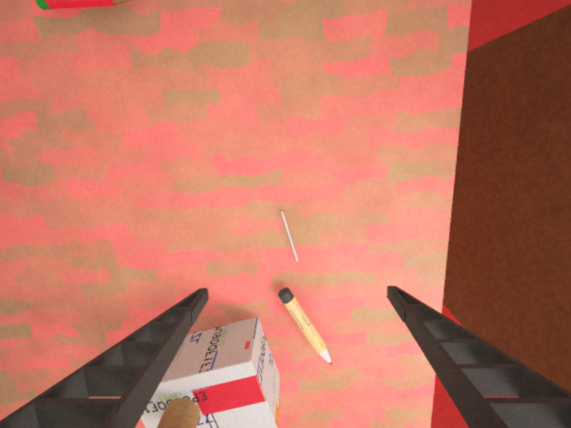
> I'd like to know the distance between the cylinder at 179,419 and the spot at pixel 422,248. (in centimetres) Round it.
Looks like 30 centimetres.
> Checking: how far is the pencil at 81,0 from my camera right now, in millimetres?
The depth is 254 millimetres.
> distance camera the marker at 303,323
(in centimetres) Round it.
About 33 centimetres from the camera.
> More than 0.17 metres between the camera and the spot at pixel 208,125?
Yep.
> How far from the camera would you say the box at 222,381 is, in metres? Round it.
About 0.29 metres.
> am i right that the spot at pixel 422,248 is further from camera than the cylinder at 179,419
Yep.
